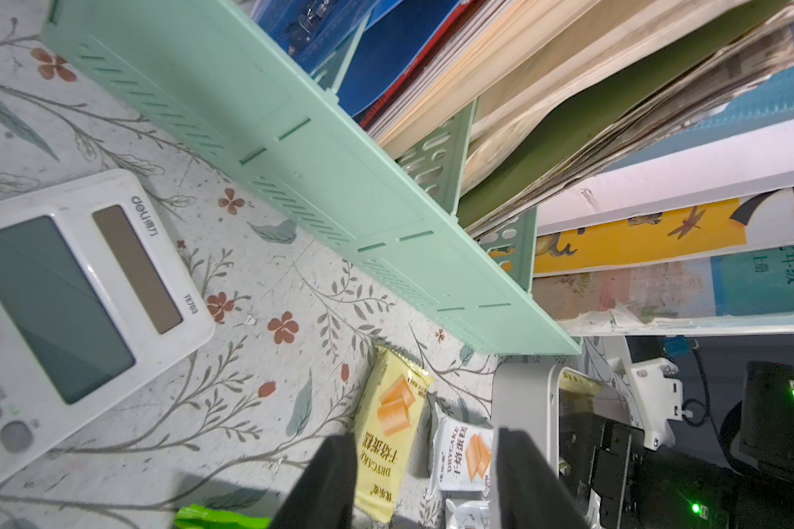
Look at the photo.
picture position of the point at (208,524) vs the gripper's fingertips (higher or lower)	Lower.
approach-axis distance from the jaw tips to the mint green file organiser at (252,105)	10.1cm.
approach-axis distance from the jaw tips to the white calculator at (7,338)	3.8cm.
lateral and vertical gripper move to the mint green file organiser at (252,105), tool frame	6.7cm to the left, then 5.6cm up.
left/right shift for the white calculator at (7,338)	13.4cm to the left.
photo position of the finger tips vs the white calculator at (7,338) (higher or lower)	Lower.
